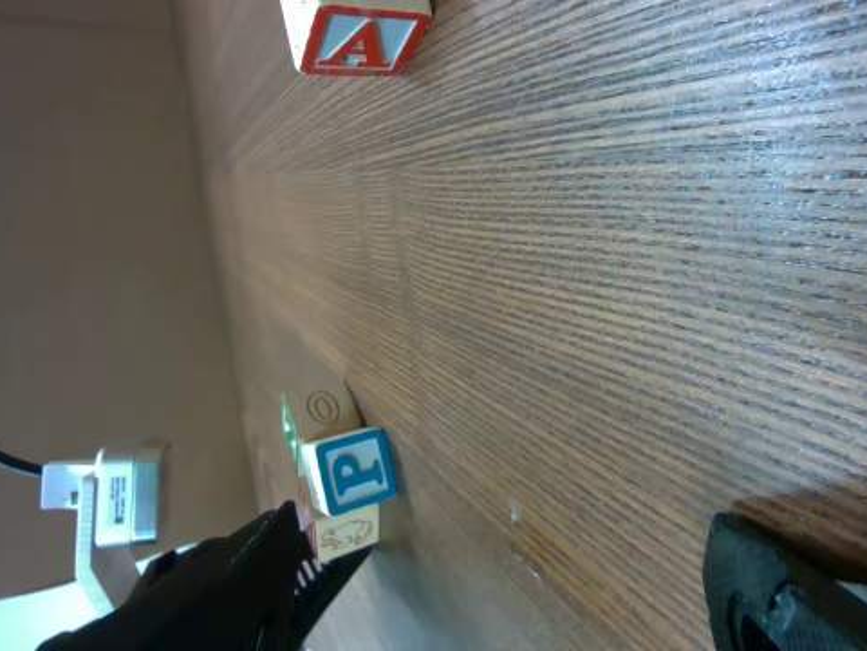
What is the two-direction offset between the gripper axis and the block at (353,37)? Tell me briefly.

Shift 3.9 cm left and 7.6 cm up.

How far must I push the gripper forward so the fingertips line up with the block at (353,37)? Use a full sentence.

The remaining forward travel before the fingers are even with the block at (353,37) is 9.1 cm.

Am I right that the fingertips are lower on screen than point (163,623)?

No.

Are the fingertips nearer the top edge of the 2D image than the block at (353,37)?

No.

